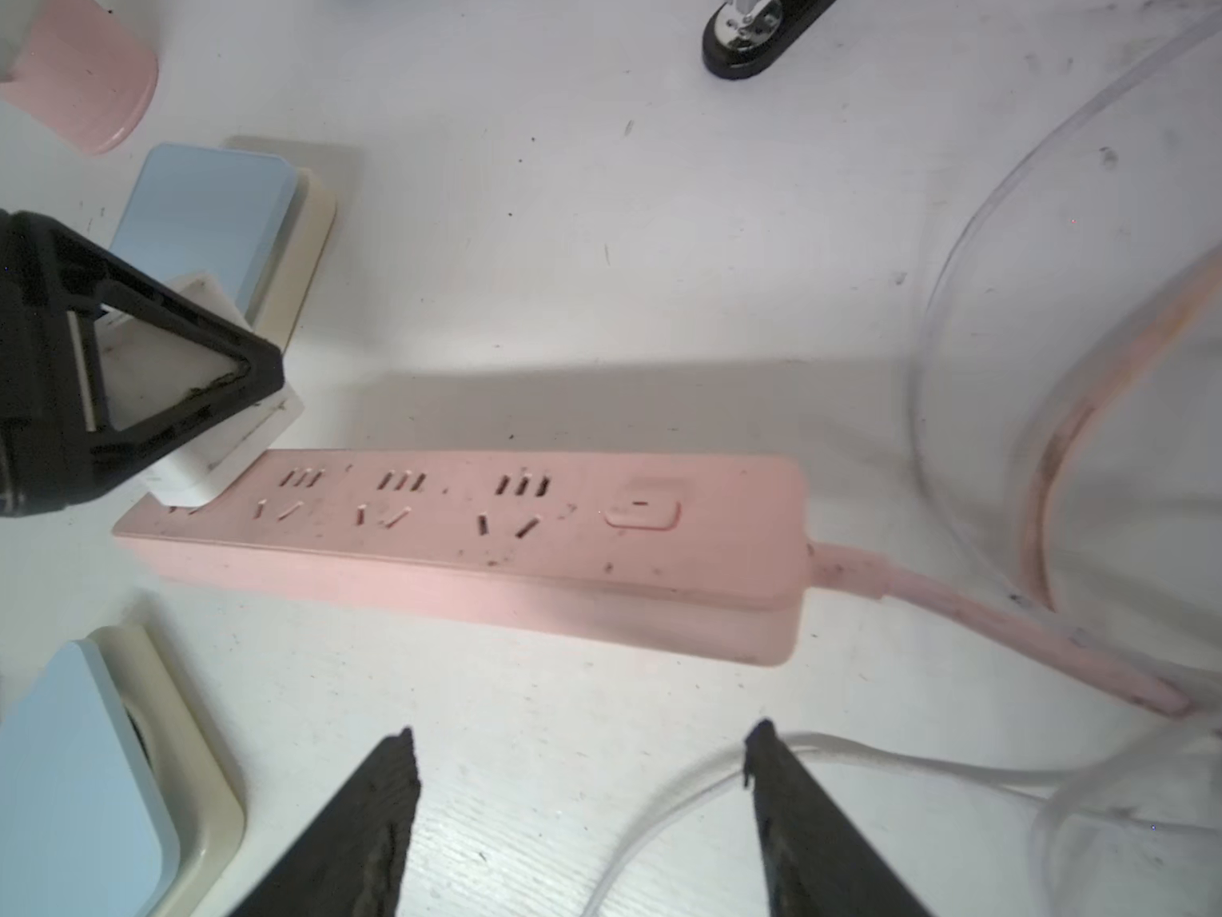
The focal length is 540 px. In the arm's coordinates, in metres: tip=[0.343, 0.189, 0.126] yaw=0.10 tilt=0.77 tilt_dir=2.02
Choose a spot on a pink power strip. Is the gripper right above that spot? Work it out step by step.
Pink power strip: pixel (508, 534)
Where the gripper would land: (674, 686)
Error right in the picture: about -0.030 m
Error up in the picture: about 0.043 m
Picture right, in the arm's axes = (cos(yaw), sin(yaw)) = (cos(0.10), sin(0.10)) = (0.995, 0.100)
Picture up, in the arm's axes = (-sin(yaw), cos(yaw)) = (-0.100, 0.995)
Move = error right * picture right + error up * picture up = -0.030 * (0.995, 0.100) + 0.043 * (-0.100, 0.995) = (-0.034, 0.040) m
Target = tip + move = (0.343, 0.189) + (-0.034, 0.040) = (0.309, 0.229) m
Length of the move = sqrt((-0.034)^2 + 0.040^2) = 0.052 m
Lined up (within 0.02 m)? 0.052 >= 0.02, so no
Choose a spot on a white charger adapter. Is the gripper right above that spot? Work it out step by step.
White charger adapter: pixel (215, 459)
Where the gripper would land: (674, 686)
Error right in the picture: about -0.140 m
Error up in the picture: about 0.071 m
Picture right, in the arm's axes = (cos(yaw), sin(yaw)) = (cos(0.10), sin(0.10)) = (0.995, 0.100)
Picture up, in the arm's axes = (-sin(yaw), cos(yaw)) = (-0.100, 0.995)
Move = error right * picture right + error up * picture up = -0.140 * (0.995, 0.100) + 0.071 * (-0.100, 0.995) = (-0.146, 0.057) m
Target = tip + move = (0.343, 0.189) + (-0.146, 0.057) = (0.197, 0.246) m
Length of the move = sqrt((-0.146)^2 + 0.057^2) = 0.157 m
Lined up (within 0.02 m)? 0.157 >= 0.02, so no
